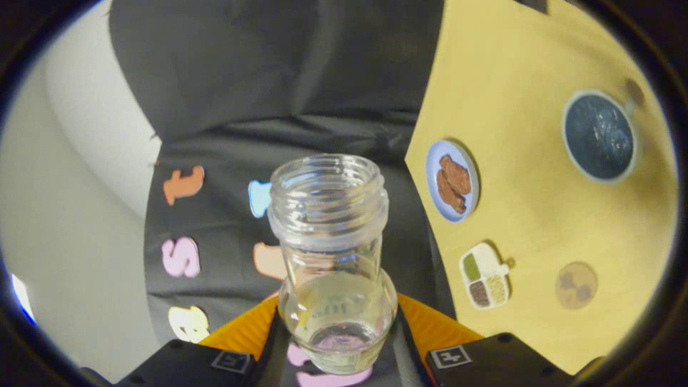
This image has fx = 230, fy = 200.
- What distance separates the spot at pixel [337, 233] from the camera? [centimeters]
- That's 7.7 cm.
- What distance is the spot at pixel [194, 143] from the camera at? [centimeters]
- It's 93.7 cm away.
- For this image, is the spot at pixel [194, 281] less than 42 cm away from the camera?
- nope
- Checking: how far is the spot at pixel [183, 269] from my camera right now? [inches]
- 30.3 in from the camera.
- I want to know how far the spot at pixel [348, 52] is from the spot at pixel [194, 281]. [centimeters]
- It comes to 113.6 cm.
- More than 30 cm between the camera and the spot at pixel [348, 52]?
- yep
